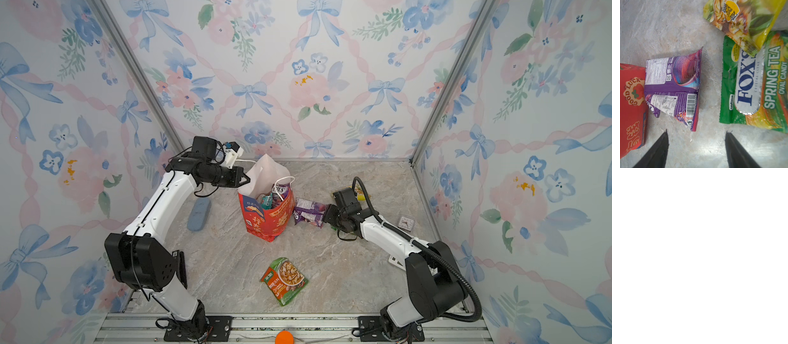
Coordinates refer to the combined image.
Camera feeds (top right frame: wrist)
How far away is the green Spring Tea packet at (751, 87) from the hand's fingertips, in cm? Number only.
9.3
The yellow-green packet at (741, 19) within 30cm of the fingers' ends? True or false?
true
